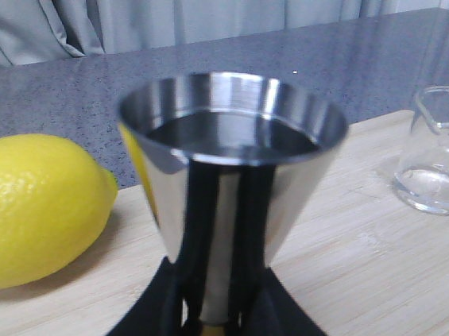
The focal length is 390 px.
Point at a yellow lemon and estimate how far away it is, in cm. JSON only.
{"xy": [25, 207], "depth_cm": 15.5}
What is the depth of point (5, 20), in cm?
45.2
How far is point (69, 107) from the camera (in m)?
0.39
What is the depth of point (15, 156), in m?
0.16
